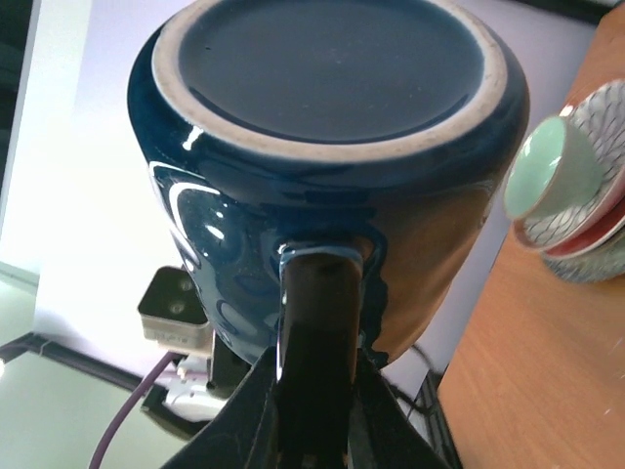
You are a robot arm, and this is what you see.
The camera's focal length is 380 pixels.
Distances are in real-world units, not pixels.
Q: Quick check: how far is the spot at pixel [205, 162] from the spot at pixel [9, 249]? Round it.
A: ~48 in
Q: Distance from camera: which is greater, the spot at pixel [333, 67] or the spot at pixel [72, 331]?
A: the spot at pixel [72, 331]
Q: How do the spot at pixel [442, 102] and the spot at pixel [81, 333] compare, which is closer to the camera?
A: the spot at pixel [442, 102]
